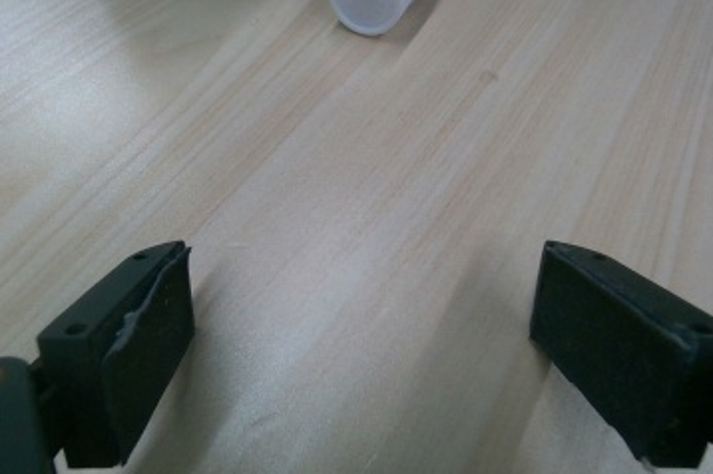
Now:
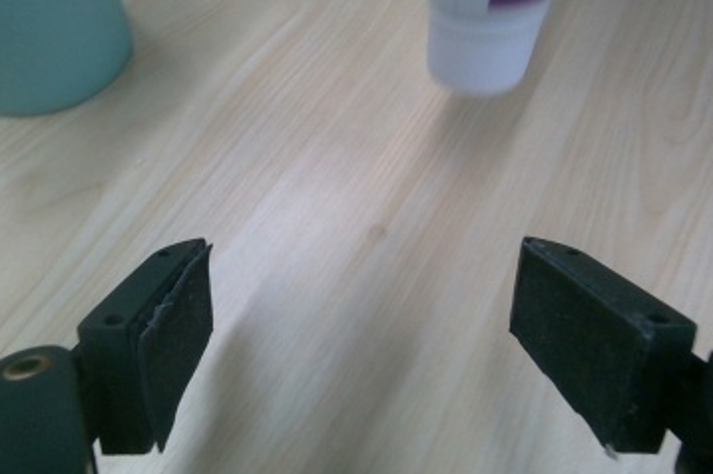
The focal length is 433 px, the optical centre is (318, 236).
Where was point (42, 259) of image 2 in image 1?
[168, 91]
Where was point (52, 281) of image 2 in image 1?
[178, 107]
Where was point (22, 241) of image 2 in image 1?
[150, 78]
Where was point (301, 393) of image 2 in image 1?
[429, 203]
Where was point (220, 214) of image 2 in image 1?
[334, 60]
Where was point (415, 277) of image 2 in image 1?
[535, 114]
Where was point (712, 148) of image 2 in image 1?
out of view
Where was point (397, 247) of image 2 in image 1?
[513, 90]
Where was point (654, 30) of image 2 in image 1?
out of view
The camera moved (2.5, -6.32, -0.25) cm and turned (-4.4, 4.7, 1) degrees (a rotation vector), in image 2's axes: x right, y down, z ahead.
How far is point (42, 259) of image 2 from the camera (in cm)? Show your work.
Same point in image 1: (168, 91)
Lens distortion: small
Without the rotation = (168, 91) rotated by (4.4, -4.7, -1) degrees = (119, 50)
Disparity in y = 50 - 259 = -209 px
Pixels from centre = 50 - 236 = -186 px
Depth = (focal length * move down - pixels from centre * move ahead) / disparity = (433 * (-6.32) - (-186) * (-0.25)) / (-209) = (-2736.56 - 46.5) / (-209) = -2783.06 / (-209) = 13.3 cm
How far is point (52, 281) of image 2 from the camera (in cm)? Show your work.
Same point in image 1: (178, 107)
Lens distortion: small
Without the rotation = (178, 107) rotated by (4.4, -4.7, -1) degrees = (130, 68)
Disparity in y = 68 - 281 = -213 px
Pixels from centre = 68 - 236 = -168 px
Depth = (focal length * move down - pixels from centre * move ahead) / disparity = (433 * (-6.32) - (-168) * (-0.25)) / (-213) = (-2736.56 - 42) / (-213) = -2778.56 / (-213) = 13.0 cm
